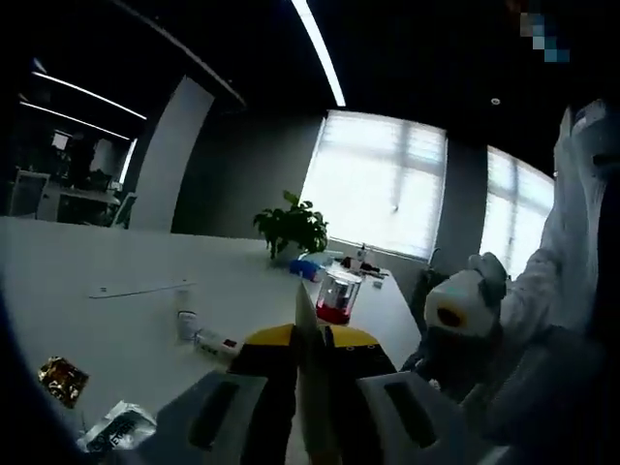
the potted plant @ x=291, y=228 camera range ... 97.6 cm
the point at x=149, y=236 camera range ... 69.4 cm
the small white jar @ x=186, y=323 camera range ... 24.3 cm
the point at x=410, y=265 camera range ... 216.7 cm
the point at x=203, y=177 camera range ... 321.0 cm
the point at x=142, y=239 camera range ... 61.4 cm
